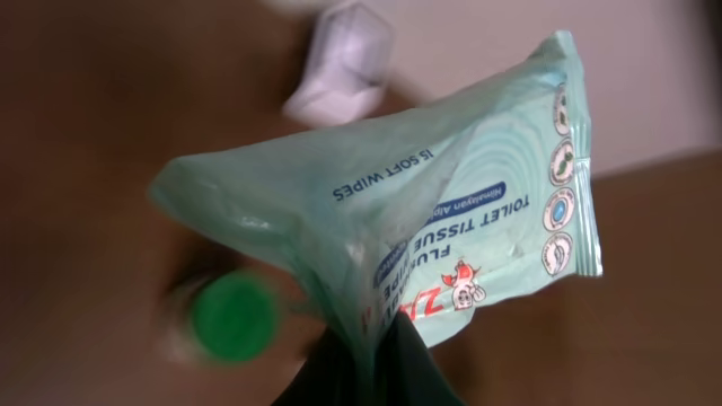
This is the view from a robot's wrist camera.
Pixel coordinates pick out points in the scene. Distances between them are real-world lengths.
**Question:** What's the distance between pixel (701, 315) and pixel (652, 298)?
**Answer:** 7.5 centimetres

**Question:** is pixel (652, 298) closer than 30 centimetres to the camera
**Answer:** no

**Question:** Depth of pixel (648, 142) from the viewer?
**Answer:** 76.2 centimetres

**Question:** From the camera, how far is pixel (323, 347)?
**Answer:** 7.3 centimetres

**Question:** What depth does the camera see pixel (665, 303) at?
**Answer:** 73.8 centimetres

**Question:** depth check: pixel (701, 315) vs pixel (174, 97), which is farther
**Answer:** pixel (701, 315)

